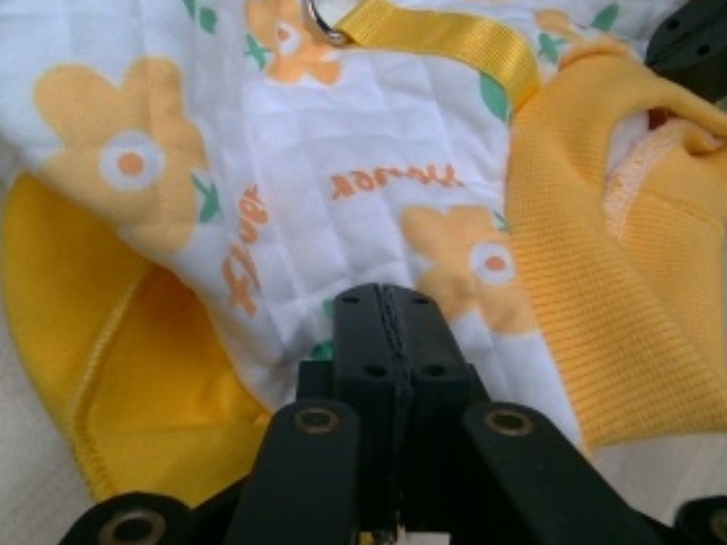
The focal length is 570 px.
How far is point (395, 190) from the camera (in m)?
0.099
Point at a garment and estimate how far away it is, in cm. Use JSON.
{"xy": [250, 169], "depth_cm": 10.1}
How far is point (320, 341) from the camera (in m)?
0.093
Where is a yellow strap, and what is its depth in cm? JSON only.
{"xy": [468, 40], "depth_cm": 12.2}
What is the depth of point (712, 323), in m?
0.101
